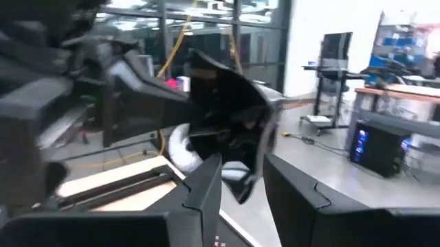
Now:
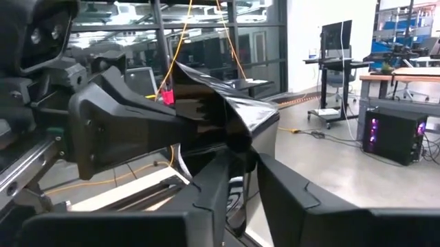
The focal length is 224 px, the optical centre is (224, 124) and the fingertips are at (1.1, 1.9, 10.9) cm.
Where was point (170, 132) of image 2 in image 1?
[181, 112]
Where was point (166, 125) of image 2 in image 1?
[179, 106]
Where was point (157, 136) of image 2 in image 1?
[170, 115]
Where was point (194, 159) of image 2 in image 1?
[201, 140]
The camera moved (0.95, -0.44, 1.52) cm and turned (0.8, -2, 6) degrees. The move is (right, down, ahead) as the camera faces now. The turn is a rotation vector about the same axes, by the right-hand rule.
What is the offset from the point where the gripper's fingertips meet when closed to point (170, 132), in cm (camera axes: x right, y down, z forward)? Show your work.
Match in image 1: (181, 112)
Lens distortion: small
Without the rotation = (181, 112) rotated by (-0.8, 2, -6) degrees = (188, 119)
Disparity in x = 188 - 170 = 18 px
Pixels from centre = 188 - 224 = -36 px
Depth = (focal length * move right - pixels from centre * move ahead) / disparity = (224 * 0.95 - (-36) * 1.52) / 18 = (212.8 - (-54.72)) / 18 = 267.52 / 18 = 14.9 cm
Right of the camera = (x - centre x) * depth / focal length = (170 - 224) * 14.9 / 224 = -3.6 cm
Down from the camera = (y - centre y) * depth / focal length = (132 - 124) * 14.9 / 224 = 0.5 cm
Offset = (right, down, depth) - fingertips = (-3.6, 0.5, 14.9) - (1.1, 1.9, 10.9) = (-4.7, -1.4, 4.0) cm
Between the fingers? no
